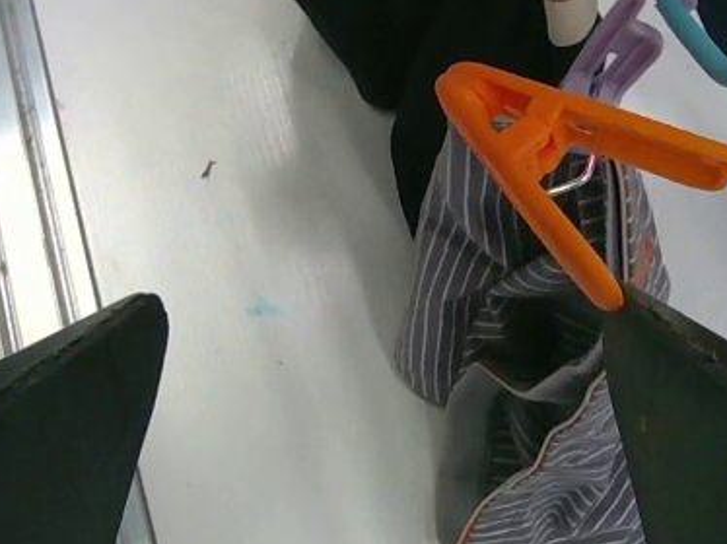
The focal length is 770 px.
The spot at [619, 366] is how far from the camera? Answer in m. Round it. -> about 0.14 metres
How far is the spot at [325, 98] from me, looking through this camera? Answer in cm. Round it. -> about 45 centimetres
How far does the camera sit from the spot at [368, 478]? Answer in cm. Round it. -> about 39 centimetres
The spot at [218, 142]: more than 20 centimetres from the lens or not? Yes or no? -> yes
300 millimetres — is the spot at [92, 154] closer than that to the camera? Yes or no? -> no
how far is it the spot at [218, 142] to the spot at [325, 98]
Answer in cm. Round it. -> about 7 centimetres
